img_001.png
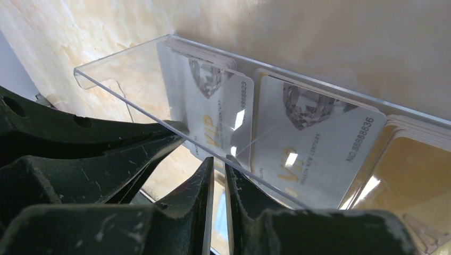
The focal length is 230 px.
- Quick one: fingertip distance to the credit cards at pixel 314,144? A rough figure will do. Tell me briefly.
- 6 cm, roughly.
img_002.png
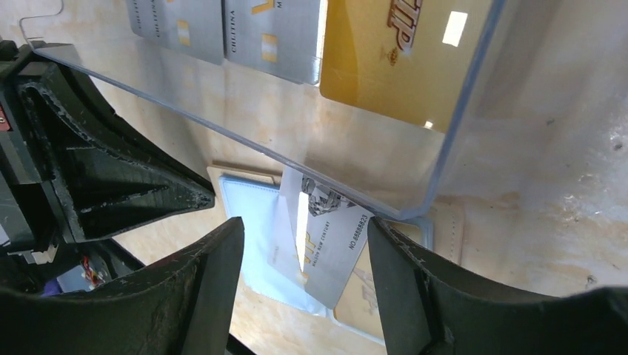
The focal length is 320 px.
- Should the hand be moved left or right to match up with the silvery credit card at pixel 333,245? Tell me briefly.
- I'd say right.
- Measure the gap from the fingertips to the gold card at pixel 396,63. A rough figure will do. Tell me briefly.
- 8 cm away.
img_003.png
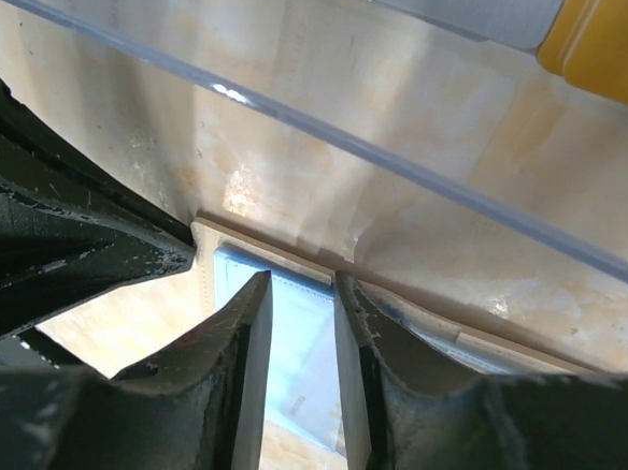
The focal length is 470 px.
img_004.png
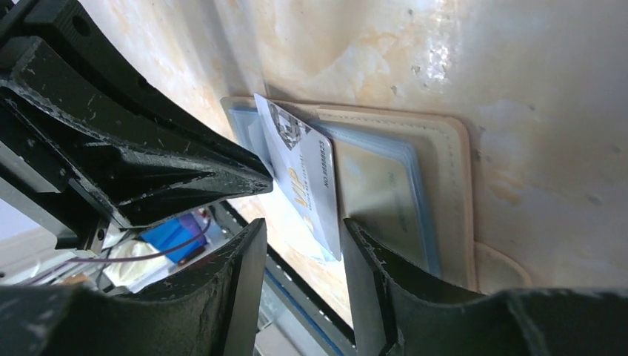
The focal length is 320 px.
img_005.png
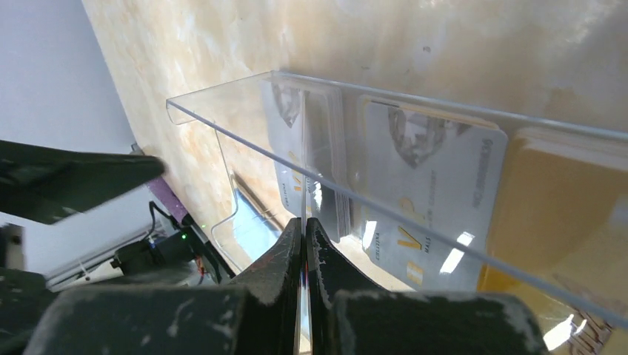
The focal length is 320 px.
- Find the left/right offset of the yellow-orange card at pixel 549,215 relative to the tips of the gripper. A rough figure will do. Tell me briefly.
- 8 cm right.
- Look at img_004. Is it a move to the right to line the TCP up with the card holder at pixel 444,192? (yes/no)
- yes
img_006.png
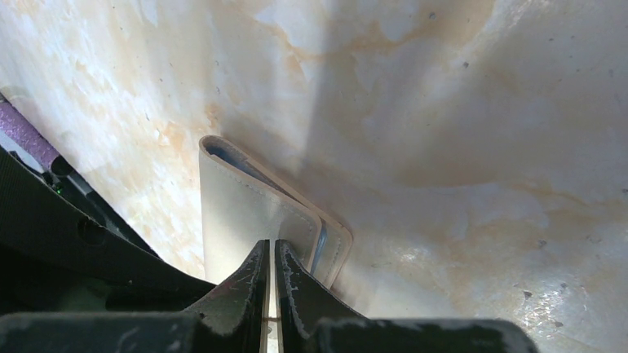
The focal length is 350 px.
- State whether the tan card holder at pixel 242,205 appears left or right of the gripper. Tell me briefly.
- Confirmed: left.
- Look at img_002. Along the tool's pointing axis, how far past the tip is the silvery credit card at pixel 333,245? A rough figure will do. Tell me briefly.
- It's 1 cm.
